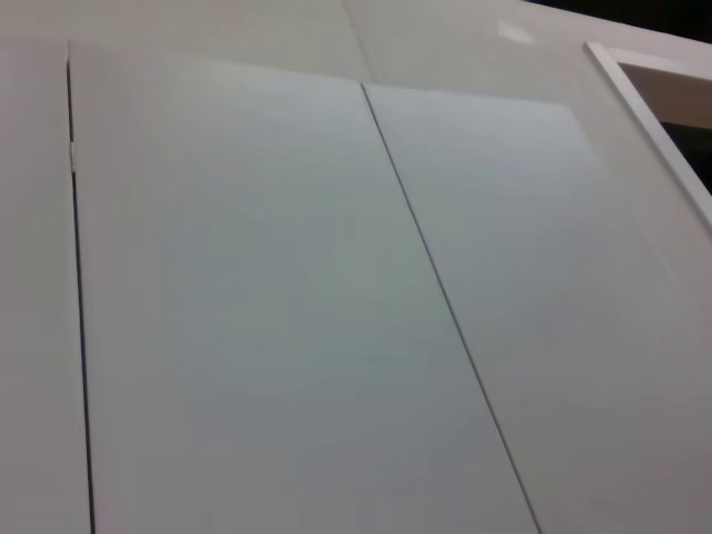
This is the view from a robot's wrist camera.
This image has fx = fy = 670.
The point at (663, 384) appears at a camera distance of 79 cm.
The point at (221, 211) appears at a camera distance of 70 cm.
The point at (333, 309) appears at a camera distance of 67 cm.
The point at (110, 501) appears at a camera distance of 49 cm.
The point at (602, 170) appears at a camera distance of 105 cm.
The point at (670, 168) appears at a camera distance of 114 cm.
